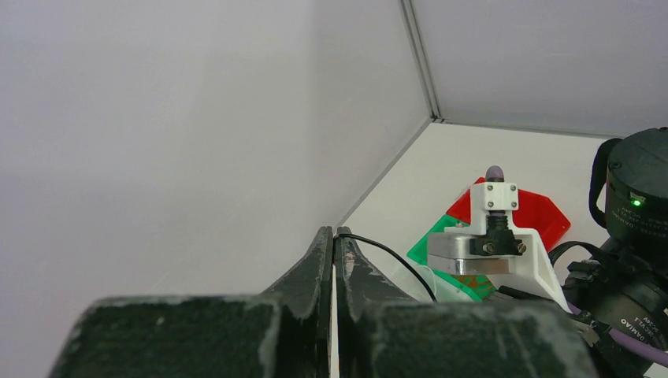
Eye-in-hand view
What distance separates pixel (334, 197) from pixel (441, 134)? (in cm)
38 cm

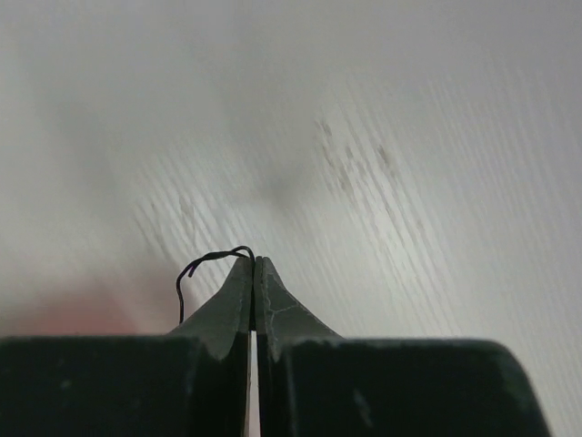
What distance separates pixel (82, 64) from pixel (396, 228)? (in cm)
15 cm

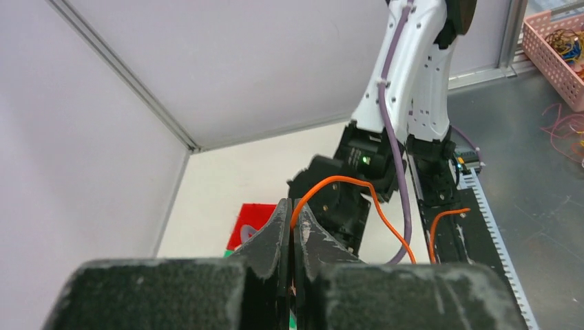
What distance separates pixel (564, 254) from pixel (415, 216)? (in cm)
25 cm

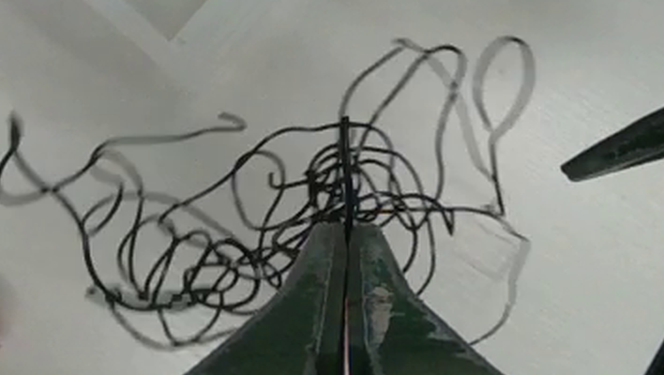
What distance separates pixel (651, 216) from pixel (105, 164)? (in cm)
29 cm

